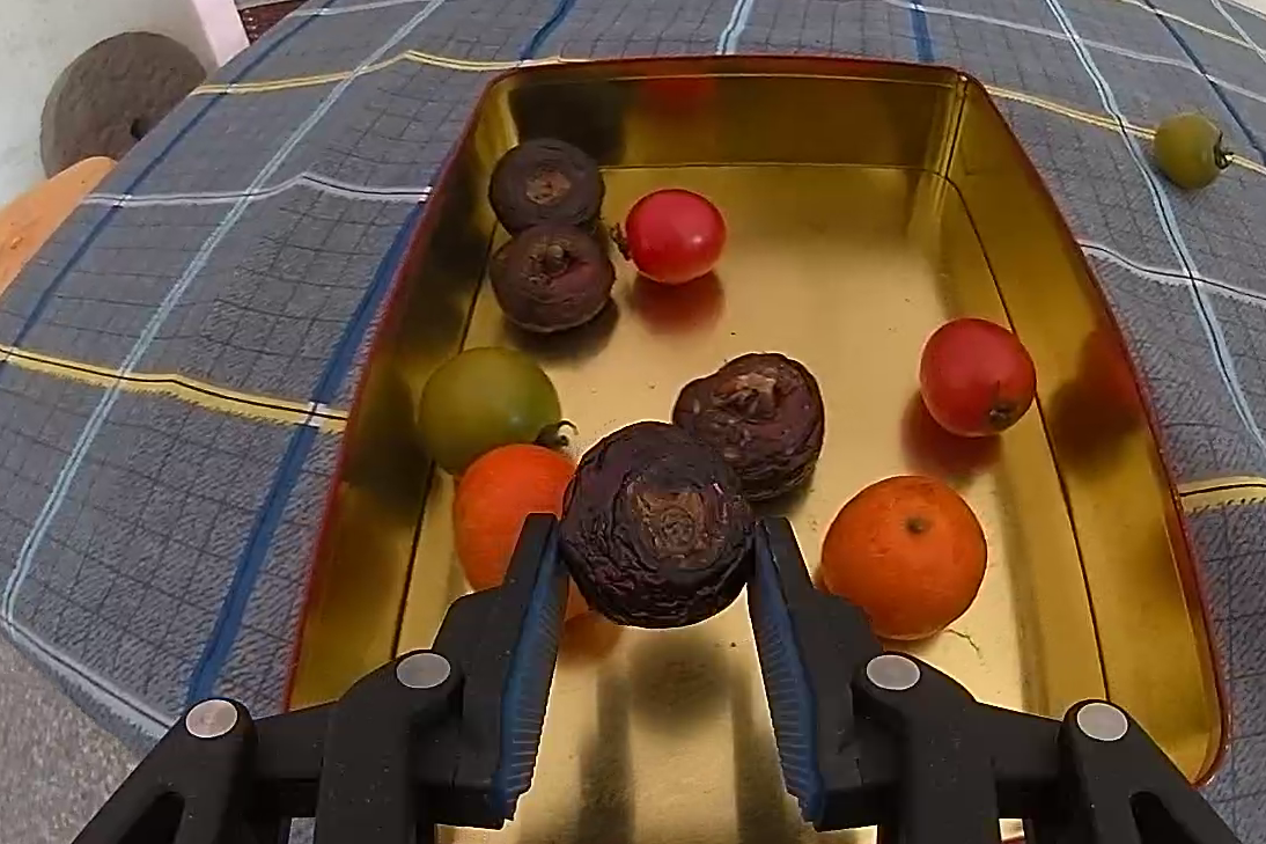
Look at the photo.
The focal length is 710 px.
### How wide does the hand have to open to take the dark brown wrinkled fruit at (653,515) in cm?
3.1

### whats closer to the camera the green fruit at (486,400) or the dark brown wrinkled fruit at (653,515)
dark brown wrinkled fruit

